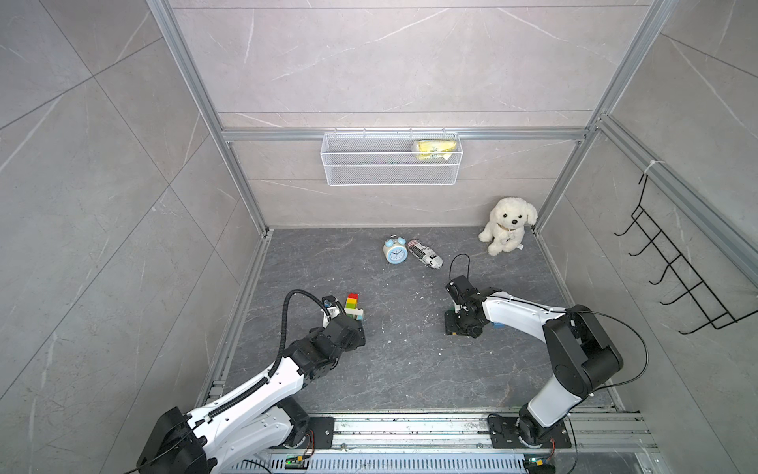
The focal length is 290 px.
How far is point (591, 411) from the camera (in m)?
0.802
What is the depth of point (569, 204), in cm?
107.4
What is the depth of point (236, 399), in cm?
46.1
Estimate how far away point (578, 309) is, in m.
0.506
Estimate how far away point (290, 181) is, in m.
1.093
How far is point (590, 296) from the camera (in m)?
0.949
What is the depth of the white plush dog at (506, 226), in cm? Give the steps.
Real size ~ 23.7 cm
Opposite edges: (490, 254), (523, 199)
Apparent size = sqrt((523 - 490)**2 + (254 - 199)**2) = 64 px
Distance = focal length * real size / apparent size = 290 * 23.7 / 64 = 107.4 cm
